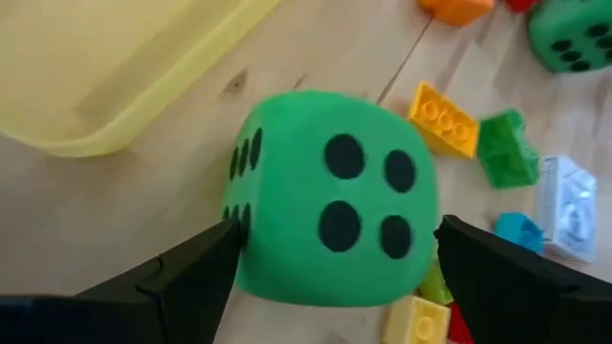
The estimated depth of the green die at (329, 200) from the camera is 10.4 centimetres.
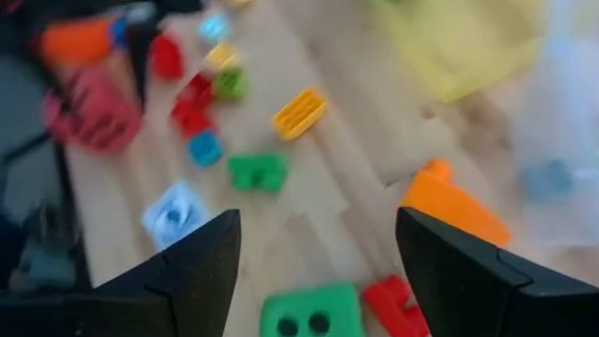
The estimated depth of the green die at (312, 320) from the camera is 25.7 centimetres.
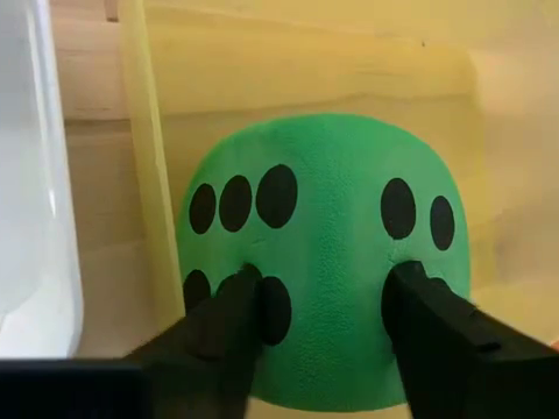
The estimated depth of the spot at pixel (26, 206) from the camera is 13.0 centimetres.
